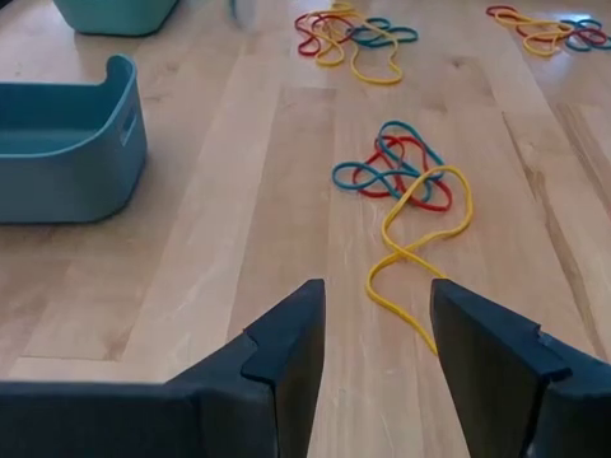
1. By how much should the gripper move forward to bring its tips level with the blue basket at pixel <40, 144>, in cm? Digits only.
18.6
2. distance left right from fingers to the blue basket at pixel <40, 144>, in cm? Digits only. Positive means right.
-21.7
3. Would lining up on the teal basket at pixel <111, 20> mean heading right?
nope
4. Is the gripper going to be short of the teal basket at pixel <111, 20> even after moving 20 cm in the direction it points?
yep
